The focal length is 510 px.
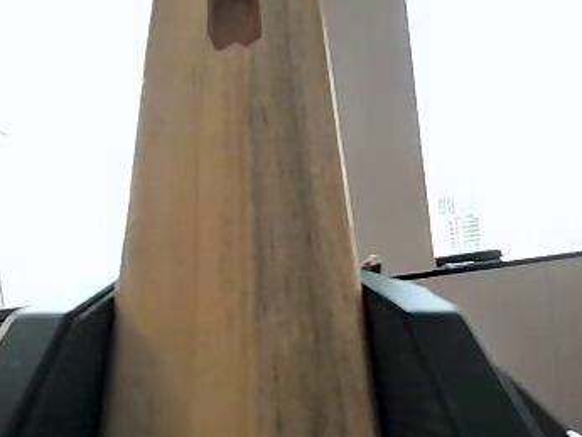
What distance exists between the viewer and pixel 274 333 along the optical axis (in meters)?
0.08

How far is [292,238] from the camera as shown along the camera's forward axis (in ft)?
0.28

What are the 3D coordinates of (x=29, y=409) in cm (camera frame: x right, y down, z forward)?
(-3.1, 2.3, 5.7)

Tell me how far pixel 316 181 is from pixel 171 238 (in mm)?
27

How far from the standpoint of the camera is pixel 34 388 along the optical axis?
0.195 feet

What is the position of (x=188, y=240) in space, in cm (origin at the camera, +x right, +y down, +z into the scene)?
(-1.8, 0.4, 8.6)

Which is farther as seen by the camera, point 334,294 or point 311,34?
point 311,34

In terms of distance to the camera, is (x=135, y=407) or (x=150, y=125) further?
(x=150, y=125)

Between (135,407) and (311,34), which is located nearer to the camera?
(135,407)

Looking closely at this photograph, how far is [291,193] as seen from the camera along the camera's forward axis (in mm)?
90

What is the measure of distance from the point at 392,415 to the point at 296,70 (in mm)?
65

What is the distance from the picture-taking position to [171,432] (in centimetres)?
7.3

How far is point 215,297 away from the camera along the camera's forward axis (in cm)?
8.2

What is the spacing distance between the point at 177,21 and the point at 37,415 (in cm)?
8.0

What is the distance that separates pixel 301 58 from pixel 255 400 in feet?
0.21

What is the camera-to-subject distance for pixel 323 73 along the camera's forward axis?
103mm

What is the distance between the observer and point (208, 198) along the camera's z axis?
0.09 m

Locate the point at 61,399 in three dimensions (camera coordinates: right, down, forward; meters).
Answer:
(-0.030, 0.024, 0.064)

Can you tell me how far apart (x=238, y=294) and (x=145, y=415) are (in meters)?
0.02

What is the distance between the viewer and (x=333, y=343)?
0.259ft

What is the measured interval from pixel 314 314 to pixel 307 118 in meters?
0.04
